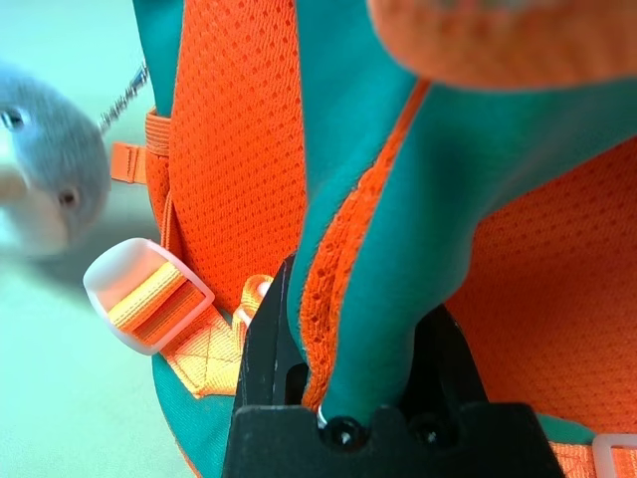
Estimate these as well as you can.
### In relation to the backpack at <416, 194>, is the small buckle right or left in the image?
Options: left | right
left

### Camera-relative depth: does the small buckle move closer or farther to get to the backpack at <416, 194>?
Options: closer | farther
closer

### Considering only the vertical axis of the image, is the backpack at <416, 194> down or up from the small buckle?
Options: down | up
up

